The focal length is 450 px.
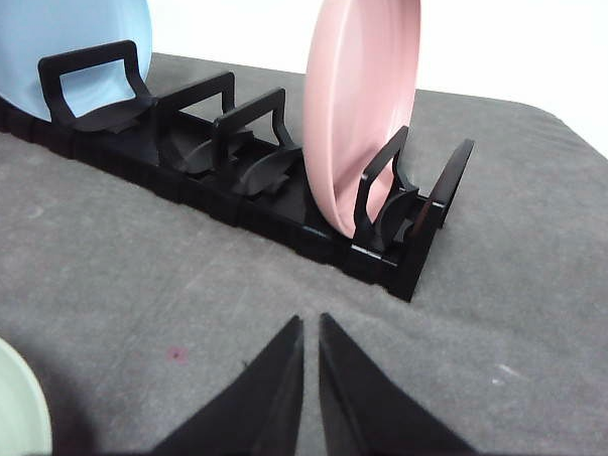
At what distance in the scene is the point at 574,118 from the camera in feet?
2.329

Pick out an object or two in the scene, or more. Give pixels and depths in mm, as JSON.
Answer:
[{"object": "black plate rack", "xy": [242, 182], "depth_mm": 355}, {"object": "pink plate", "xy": [367, 93], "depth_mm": 367}]

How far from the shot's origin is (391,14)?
1.131 ft

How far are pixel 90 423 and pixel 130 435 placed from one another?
2.0 centimetres

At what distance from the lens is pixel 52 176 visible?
1.215ft

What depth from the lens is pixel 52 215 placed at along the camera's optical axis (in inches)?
13.00

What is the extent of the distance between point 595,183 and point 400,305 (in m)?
0.354

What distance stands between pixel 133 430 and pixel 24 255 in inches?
5.88

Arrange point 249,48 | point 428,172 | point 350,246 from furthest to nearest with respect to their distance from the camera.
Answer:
1. point 249,48
2. point 428,172
3. point 350,246

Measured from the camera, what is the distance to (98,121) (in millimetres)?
416

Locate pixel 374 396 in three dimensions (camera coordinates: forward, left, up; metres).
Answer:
(0.083, -0.013, -0.030)

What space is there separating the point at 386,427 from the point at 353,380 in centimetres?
1.6

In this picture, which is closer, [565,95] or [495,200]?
[495,200]

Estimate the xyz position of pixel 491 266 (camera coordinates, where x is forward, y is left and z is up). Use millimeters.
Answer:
(358, -147, -30)

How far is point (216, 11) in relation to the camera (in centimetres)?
64.5

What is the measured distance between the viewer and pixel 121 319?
26.3 cm

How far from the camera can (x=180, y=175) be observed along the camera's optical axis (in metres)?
0.357

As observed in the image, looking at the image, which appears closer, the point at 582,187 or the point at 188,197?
the point at 188,197
